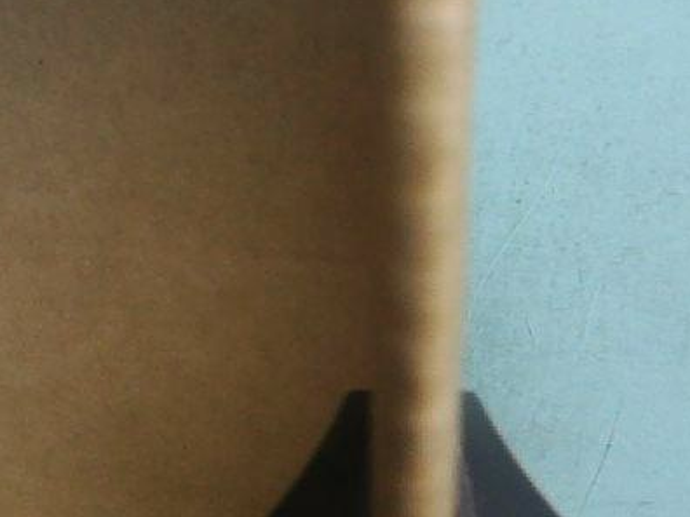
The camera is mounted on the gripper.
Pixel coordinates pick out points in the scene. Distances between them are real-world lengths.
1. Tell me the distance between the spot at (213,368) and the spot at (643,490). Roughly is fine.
distance from the spot at (213,368) to the spot at (643,490) is roughly 9 inches
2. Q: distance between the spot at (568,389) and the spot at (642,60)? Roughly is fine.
The spot at (642,60) lies at a distance from the spot at (568,389) of about 6 inches.
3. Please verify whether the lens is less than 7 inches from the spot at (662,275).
nope
